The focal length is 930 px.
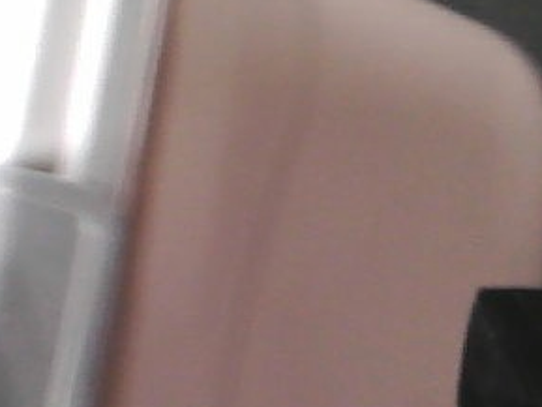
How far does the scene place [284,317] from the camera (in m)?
0.17

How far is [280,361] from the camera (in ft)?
0.57

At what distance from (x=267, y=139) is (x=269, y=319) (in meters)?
0.03

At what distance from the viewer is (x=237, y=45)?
0.16 meters

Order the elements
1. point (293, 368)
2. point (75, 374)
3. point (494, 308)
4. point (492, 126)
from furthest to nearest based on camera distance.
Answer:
1. point (492, 126)
2. point (293, 368)
3. point (75, 374)
4. point (494, 308)

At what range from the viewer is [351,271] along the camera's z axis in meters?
0.18

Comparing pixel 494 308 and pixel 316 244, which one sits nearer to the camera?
pixel 494 308

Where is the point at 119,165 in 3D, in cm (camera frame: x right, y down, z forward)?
(-2.4, -0.6, 14.7)

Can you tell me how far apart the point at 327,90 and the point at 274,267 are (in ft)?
0.11

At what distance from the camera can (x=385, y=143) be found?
18.9cm

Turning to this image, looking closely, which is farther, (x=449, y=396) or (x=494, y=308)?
(x=449, y=396)

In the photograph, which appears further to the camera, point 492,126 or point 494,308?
point 492,126

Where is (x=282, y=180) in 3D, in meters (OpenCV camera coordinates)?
(0.002, -0.004, 0.170)

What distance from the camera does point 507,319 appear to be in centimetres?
11.0

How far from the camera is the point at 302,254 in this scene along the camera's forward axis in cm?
17.6

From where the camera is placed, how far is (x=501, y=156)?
0.22m

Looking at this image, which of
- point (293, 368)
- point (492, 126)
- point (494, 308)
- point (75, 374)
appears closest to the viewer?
point (494, 308)

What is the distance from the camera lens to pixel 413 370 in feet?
0.64

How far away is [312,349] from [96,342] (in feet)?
0.16

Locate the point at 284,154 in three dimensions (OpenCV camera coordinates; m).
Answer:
(0.002, -0.009, 0.169)

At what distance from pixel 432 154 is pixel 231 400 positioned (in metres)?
0.07

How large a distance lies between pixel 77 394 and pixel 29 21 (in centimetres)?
6.3

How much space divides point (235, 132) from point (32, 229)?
0.04 m
